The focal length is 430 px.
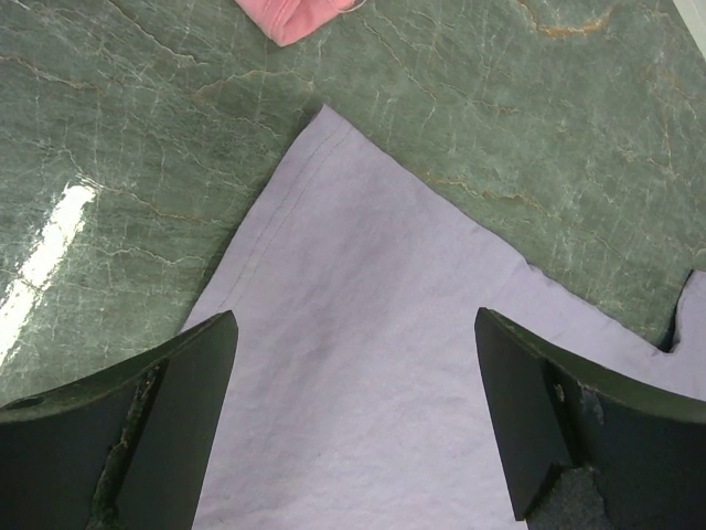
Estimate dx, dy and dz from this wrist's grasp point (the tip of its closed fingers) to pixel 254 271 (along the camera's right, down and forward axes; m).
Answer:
(-0.056, -0.016, 0.089)

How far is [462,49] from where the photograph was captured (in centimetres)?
27.1

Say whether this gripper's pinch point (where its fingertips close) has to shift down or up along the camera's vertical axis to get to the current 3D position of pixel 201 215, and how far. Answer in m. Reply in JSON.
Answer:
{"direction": "up", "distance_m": 0.045}

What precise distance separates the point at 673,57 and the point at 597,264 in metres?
0.185

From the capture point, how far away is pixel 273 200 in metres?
0.235

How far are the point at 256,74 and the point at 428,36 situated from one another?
10.9cm

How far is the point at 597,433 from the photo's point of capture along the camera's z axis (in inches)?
2.85

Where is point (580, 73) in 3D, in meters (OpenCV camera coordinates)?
(0.165, -0.143, 0.319)

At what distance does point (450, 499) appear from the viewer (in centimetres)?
33.8

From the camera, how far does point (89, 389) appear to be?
81 millimetres

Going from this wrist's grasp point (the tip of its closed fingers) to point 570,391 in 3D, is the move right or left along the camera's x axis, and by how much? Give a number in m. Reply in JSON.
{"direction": "right", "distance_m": 0.042}

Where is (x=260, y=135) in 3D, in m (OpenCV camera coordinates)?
(-0.052, -0.069, 0.227)

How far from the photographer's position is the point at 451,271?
0.980ft

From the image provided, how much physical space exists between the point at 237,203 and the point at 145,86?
2.69 inches

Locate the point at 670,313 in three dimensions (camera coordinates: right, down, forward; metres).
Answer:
(0.314, 0.047, 0.432)

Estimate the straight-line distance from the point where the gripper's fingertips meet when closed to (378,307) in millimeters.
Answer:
130

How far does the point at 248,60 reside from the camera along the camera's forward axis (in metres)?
0.218

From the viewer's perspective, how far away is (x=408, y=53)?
0.255m

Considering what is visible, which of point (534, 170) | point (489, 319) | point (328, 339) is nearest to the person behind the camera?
point (489, 319)

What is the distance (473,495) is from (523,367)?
29.7 centimetres

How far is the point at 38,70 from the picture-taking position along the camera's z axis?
18.2 cm

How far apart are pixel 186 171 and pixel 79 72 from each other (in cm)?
5.9

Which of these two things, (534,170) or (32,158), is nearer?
(32,158)

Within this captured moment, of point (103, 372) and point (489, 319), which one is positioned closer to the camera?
point (103, 372)

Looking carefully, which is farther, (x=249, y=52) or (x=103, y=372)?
(x=249, y=52)

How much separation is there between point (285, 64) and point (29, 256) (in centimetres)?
15.3

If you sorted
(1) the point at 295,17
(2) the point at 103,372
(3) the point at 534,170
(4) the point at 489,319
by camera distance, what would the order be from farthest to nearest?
(3) the point at 534,170 → (1) the point at 295,17 → (4) the point at 489,319 → (2) the point at 103,372
